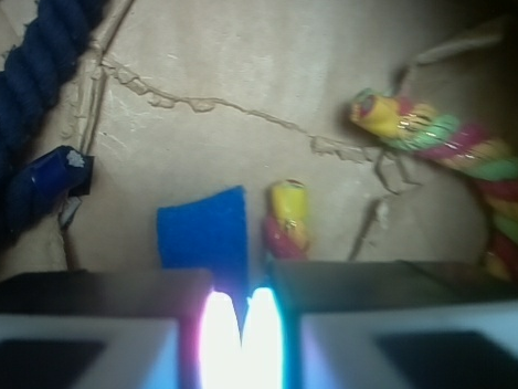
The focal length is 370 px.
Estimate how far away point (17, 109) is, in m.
0.10
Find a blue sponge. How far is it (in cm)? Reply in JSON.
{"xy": [201, 233], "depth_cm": 11.8}
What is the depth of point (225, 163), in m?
0.13
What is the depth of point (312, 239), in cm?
13.4
